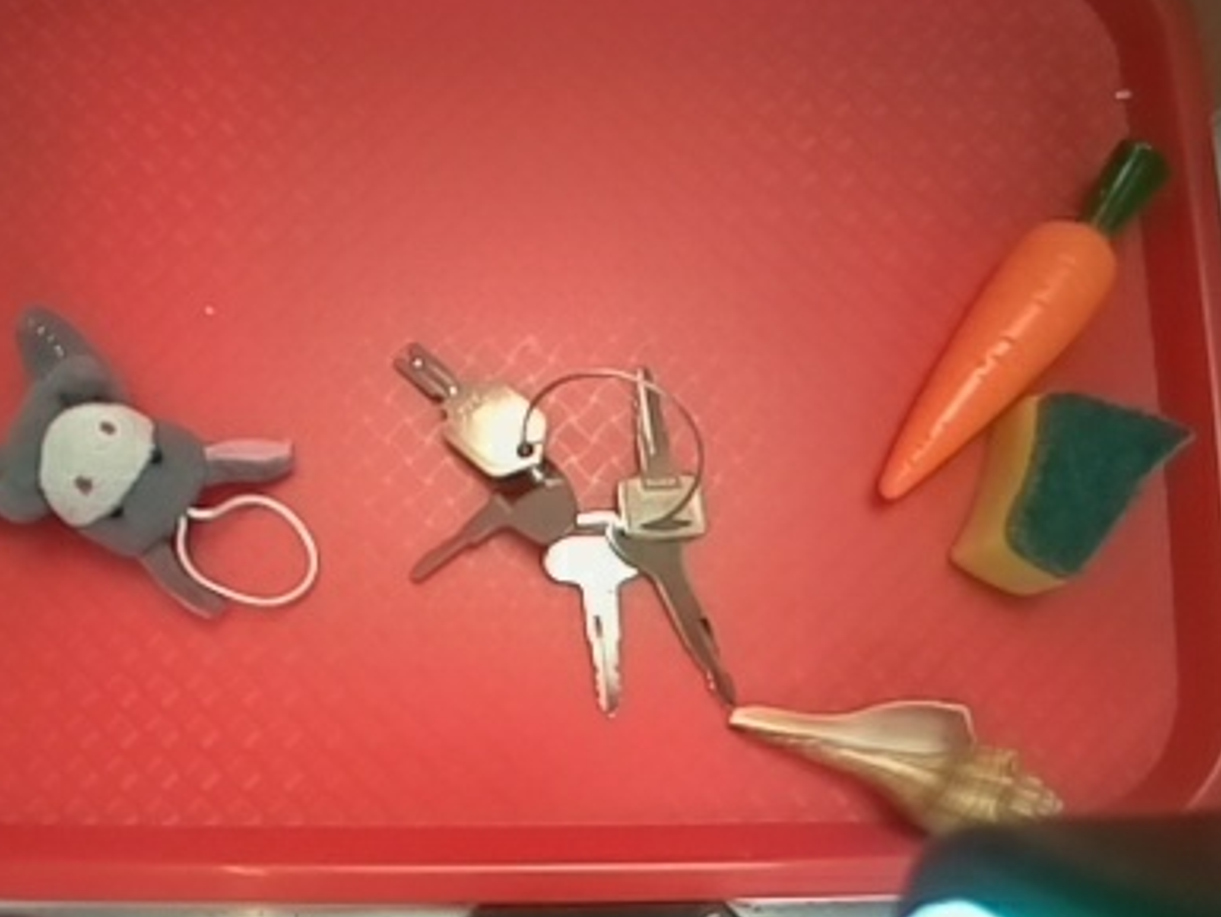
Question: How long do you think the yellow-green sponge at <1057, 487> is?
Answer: About 61 millimetres

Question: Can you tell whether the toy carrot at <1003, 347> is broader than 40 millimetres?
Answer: No

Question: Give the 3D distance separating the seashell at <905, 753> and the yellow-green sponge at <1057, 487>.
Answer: About 84 millimetres

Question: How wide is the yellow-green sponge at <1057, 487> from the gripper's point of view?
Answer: About 42 millimetres

